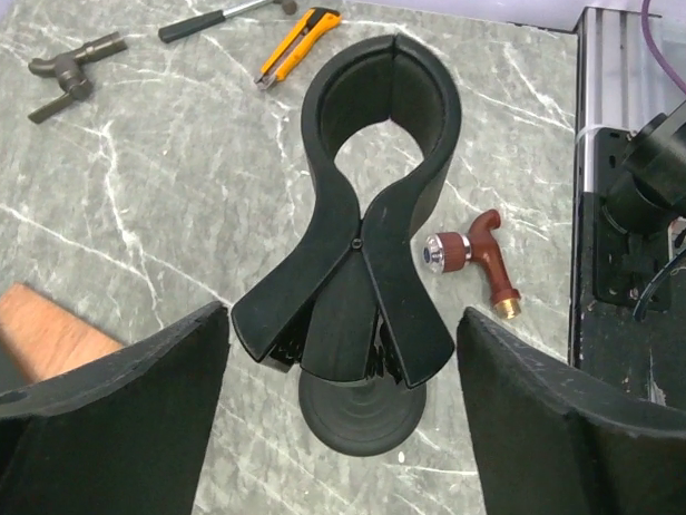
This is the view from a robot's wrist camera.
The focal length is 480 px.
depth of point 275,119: 0.534 m.
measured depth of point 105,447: 0.079 m.
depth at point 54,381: 0.090 m.
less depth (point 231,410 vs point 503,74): Point 231,410.
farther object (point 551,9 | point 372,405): Point 551,9.
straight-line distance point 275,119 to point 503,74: 0.270 m.
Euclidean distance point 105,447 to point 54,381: 0.020 m.
